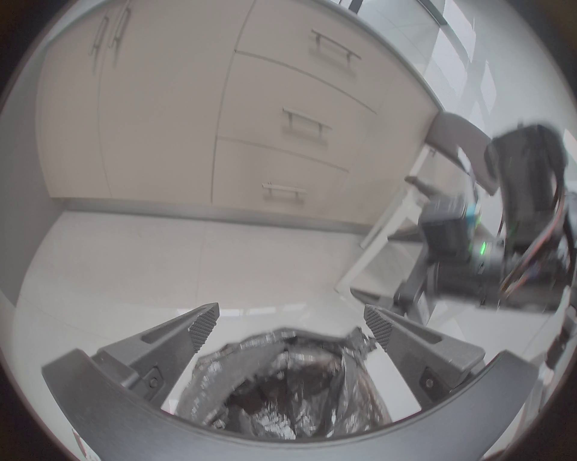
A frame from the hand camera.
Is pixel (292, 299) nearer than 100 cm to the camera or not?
Yes
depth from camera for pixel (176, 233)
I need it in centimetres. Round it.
About 49 cm.
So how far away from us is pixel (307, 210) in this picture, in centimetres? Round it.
Roughly 61 cm from the viewpoint.
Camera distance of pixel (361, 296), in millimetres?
156 mm or so.
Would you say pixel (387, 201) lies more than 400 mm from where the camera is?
Yes
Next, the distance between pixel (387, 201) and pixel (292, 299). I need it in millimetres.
Close to 649 mm.
